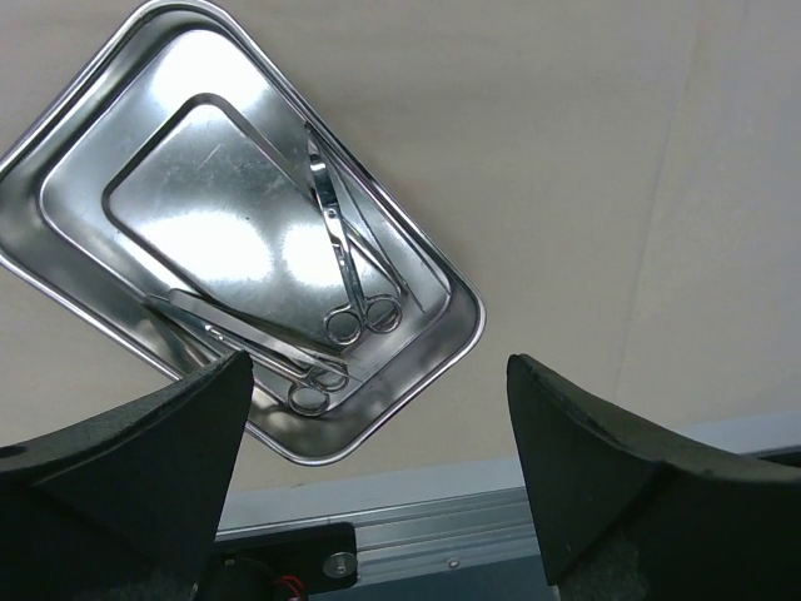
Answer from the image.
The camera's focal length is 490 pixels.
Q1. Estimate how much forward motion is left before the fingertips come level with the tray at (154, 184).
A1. 14.1 cm

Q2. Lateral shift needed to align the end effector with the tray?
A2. 13.2 cm left

